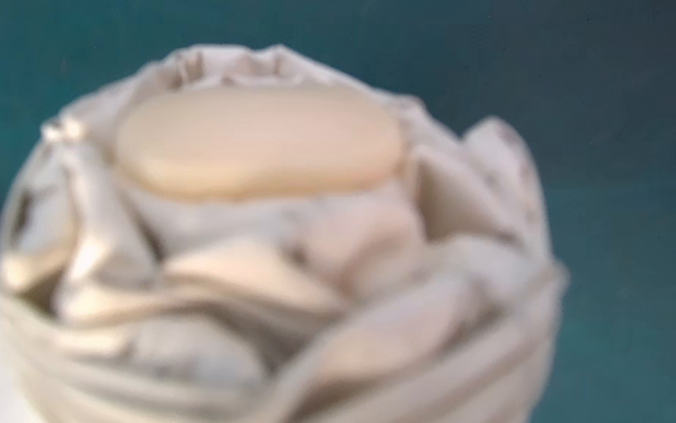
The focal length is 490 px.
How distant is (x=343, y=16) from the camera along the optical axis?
190 millimetres

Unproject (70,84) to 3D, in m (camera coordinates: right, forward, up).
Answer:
(-0.109, 0.183, 0.048)

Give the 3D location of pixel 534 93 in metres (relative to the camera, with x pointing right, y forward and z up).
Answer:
(0.071, 0.197, 0.042)

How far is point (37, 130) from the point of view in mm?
183

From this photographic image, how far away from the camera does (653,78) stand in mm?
200

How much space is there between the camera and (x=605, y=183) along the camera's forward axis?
0.201m

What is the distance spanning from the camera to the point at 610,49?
0.650 ft

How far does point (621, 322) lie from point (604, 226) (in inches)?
1.33

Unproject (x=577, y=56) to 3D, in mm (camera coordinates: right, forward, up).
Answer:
(86, 197, 54)

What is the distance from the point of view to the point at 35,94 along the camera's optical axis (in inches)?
7.17

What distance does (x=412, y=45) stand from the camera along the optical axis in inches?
7.57

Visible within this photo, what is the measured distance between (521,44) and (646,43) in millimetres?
44

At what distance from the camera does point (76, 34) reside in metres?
0.182

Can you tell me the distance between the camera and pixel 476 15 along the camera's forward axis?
0.635ft
